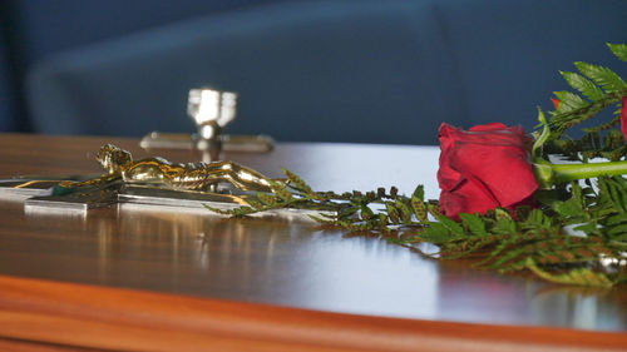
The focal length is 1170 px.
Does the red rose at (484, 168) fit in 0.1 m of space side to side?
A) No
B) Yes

B

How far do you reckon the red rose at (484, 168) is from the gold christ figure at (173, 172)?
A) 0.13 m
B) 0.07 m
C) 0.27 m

C

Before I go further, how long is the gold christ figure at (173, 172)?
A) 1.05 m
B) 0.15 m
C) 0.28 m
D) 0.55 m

B

